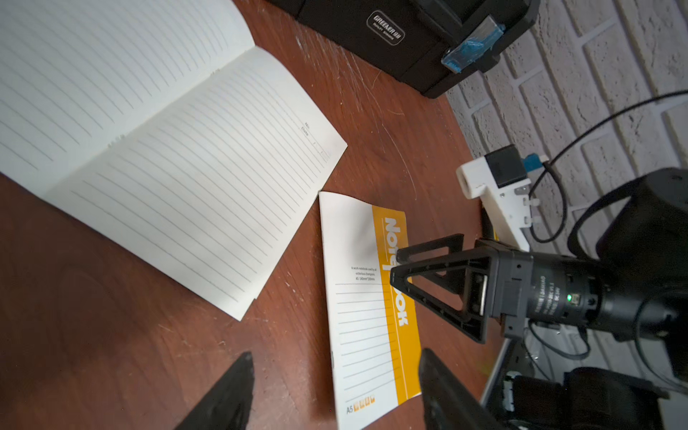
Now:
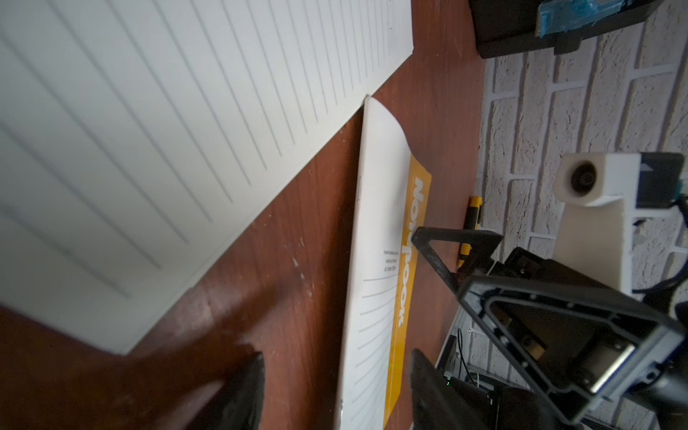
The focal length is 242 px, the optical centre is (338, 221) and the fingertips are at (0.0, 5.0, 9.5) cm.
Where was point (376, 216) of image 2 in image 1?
[339, 249]
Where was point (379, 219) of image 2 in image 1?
[342, 250]
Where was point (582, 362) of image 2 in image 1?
[477, 299]
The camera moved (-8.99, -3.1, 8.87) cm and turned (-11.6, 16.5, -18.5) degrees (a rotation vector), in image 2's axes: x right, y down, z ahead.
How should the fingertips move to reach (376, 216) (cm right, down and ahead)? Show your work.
Same point in image 1: (339, 249)
Lens distortion: small
With the camera's turn undone = (339, 249) rotated by (11.6, -16.5, 18.5) degrees = (267, 188)
Parallax in x = 267 − 376 = -109 px
Pixels from centre = 267 − 338 = -71 px
Depth = (focal length × move right − pixels from centre × move ahead) ÷ parallax = (242 × (-8.99) − (-71) × 8.87) ÷ (-109) = (-2175.58 − (-629.77)) ÷ (-109) = -1545.81 ÷ (-109) = 14.2 cm
Right of the camera = (x − centre x) × depth ÷ focal length = (376 − 338) × 14.2 ÷ 242 = 2.2 cm
Down from the camera = (y − centre y) × depth ÷ focal length = (216 − 221) × 14.2 ÷ 242 = -0.3 cm
Offset = (right, down, depth) − fingertips = (2.2, -0.3, 14.2) − (0.0, 5.0, 9.5) = (2.2, -5.3, 4.7) cm
Between the fingers? no
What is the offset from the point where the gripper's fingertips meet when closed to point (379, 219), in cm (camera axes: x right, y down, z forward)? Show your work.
Same point in image 1: (342, 250)
Lens distortion: small
With the camera's turn undone = (342, 250) rotated by (11.6, -16.5, 18.5) degrees = (270, 190)
Parallax in x = 270 − 379 = -109 px
Pixels from centre = 270 − 338 = -68 px
Depth = (focal length × move right − pixels from centre × move ahead) ÷ parallax = (242 × (-8.99) − (-68) × 8.87) ÷ (-109) = (-2175.58 − (-603.16)) ÷ (-109) = -1572.42 ÷ (-109) = 14.4 cm
Right of the camera = (x − centre x) × depth ÷ focal length = (379 − 338) × 14.4 ÷ 242 = 2.4 cm
Down from the camera = (y − centre y) × depth ÷ focal length = (219 − 221) × 14.4 ÷ 242 = -0.1 cm
Offset = (right, down, depth) − fingertips = (2.4, -0.1, 14.4) − (0.0, 5.0, 9.5) = (2.4, -5.1, 4.9) cm
Between the fingers? no
